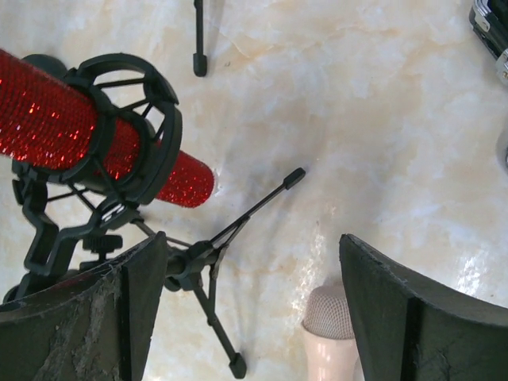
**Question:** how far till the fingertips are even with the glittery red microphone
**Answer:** 2.0 centimetres

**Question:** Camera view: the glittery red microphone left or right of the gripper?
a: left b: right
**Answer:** a

